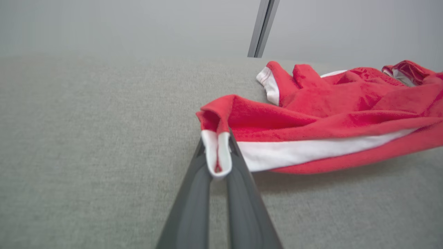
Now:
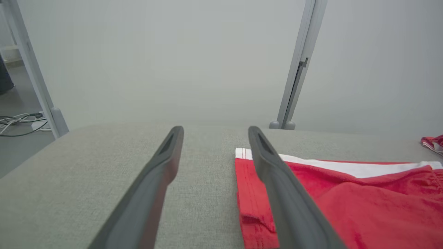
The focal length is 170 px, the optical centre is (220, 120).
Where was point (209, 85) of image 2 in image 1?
[169, 10]
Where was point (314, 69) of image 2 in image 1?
out of view
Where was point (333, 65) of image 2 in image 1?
out of view
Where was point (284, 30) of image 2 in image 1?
out of view
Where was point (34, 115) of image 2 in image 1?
out of view
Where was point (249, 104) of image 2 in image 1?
[217, 37]
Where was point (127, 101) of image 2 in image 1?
[68, 33]
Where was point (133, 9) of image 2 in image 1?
out of view
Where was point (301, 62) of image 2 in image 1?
out of view
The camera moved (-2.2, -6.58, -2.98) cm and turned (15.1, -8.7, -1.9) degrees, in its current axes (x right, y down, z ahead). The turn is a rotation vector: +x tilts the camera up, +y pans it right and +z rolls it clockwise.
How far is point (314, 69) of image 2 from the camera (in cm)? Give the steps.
In image 1: out of view, so can't triangulate
Depth: about 61.7 cm
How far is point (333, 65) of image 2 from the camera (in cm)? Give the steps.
In image 1: out of view, so can't triangulate
Depth: about 60.6 cm
